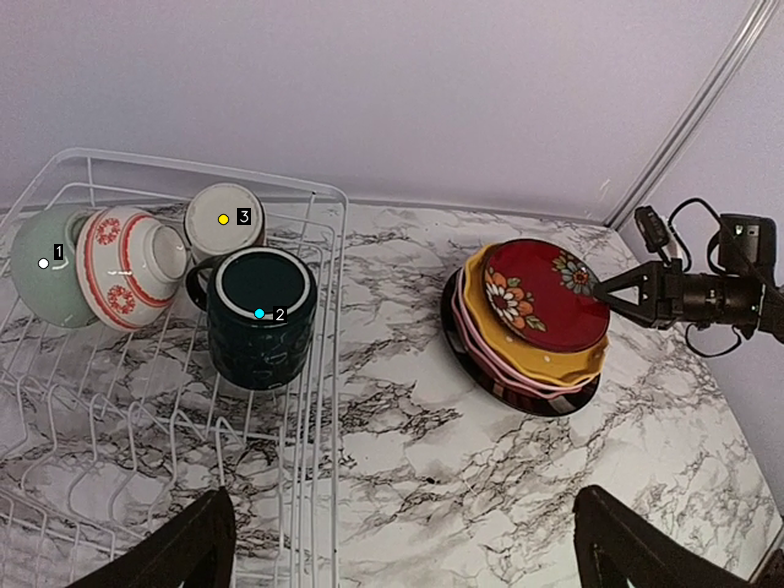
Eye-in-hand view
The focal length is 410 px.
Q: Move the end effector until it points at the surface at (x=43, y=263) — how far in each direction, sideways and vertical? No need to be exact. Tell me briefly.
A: Approximately 0.29 meters to the left and 0.01 meters up.
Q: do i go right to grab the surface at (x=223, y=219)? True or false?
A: False.
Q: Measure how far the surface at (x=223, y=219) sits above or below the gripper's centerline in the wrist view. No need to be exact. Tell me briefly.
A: The surface at (x=223, y=219) is 0.02 meters up.
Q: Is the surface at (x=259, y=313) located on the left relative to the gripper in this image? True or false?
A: True.
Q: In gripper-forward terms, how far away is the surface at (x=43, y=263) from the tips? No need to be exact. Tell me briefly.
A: It's 0.18 meters.
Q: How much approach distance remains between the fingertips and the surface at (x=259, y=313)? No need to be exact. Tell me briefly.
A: Around 0.18 meters to go.
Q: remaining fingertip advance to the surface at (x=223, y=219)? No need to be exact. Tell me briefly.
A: 0.24 meters ahead.
